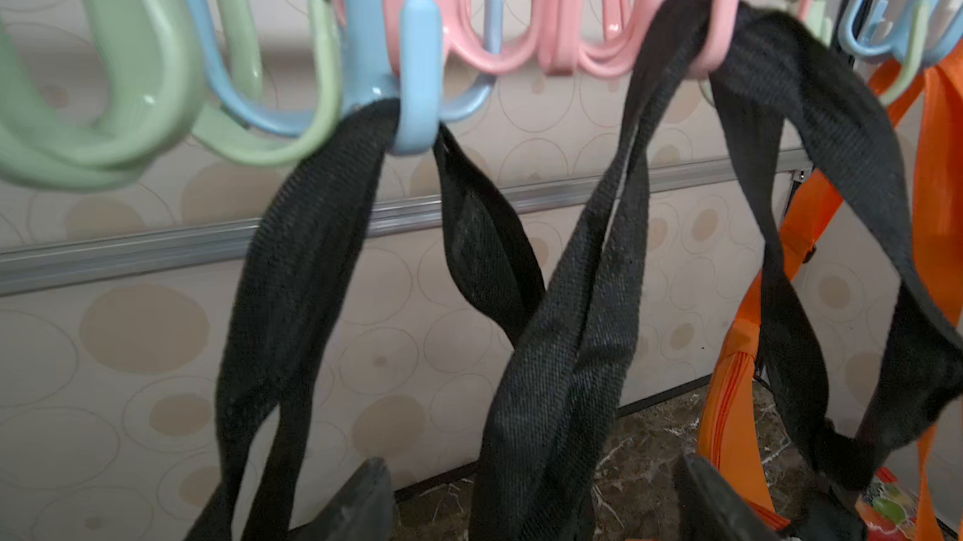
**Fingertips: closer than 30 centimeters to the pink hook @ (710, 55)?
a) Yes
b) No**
a) Yes

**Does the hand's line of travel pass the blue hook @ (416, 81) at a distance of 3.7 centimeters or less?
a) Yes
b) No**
b) No

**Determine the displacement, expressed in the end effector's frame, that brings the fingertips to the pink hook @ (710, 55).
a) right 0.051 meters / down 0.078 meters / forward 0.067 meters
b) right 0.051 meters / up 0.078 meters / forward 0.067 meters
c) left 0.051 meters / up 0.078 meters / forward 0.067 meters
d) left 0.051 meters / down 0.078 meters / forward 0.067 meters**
b) right 0.051 meters / up 0.078 meters / forward 0.067 meters

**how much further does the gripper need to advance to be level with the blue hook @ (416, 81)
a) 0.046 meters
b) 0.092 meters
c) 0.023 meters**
a) 0.046 meters

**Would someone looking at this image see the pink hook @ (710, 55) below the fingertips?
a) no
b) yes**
a) no

